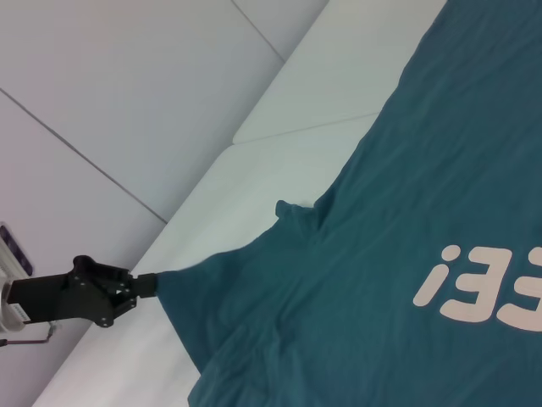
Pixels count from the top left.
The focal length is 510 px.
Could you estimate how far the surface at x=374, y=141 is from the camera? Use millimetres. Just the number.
532
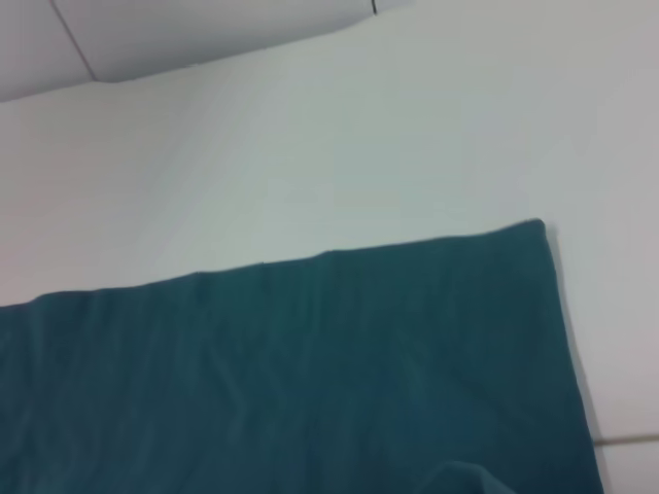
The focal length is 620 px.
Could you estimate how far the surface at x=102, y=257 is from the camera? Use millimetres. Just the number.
554
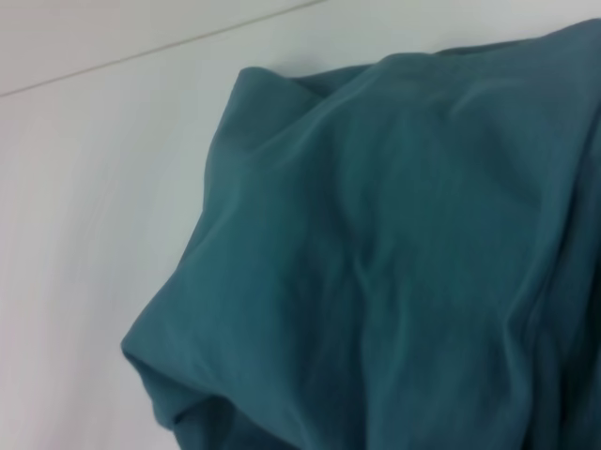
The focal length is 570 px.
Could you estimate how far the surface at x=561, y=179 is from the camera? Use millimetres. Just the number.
194
